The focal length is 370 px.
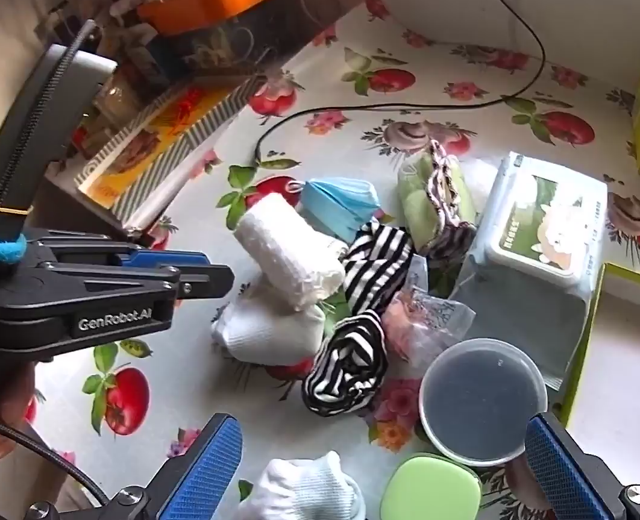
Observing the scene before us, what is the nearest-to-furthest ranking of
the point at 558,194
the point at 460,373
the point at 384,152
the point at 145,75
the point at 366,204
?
the point at 460,373, the point at 558,194, the point at 366,204, the point at 384,152, the point at 145,75

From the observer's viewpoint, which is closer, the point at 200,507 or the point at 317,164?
the point at 200,507

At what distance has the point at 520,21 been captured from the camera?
1.310 feet

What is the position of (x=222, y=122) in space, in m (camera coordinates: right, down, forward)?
(-0.157, -0.217, 0.541)

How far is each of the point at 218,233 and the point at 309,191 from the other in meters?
0.112

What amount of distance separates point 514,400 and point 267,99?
46.2cm

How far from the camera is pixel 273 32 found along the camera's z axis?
60.9 centimetres

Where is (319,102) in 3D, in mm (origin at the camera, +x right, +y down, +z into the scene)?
(-7, -217, 480)

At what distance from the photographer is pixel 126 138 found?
626mm

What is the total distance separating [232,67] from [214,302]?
483 mm

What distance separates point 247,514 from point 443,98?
1.583ft

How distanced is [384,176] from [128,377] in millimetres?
325

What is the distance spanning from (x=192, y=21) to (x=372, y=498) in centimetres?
70.2

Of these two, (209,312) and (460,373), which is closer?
(460,373)

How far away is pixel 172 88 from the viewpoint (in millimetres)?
660

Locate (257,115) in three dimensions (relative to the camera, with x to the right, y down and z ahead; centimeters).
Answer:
(-8.9, -19.5, 47.2)

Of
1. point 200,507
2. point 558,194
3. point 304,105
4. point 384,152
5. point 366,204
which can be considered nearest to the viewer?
point 200,507

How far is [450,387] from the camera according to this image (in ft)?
0.588

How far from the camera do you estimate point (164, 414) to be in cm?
28.8

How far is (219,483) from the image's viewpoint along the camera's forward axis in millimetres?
91

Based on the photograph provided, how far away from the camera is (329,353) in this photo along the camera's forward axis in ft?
0.814

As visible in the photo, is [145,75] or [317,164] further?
[145,75]

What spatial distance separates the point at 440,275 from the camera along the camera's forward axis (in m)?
0.285
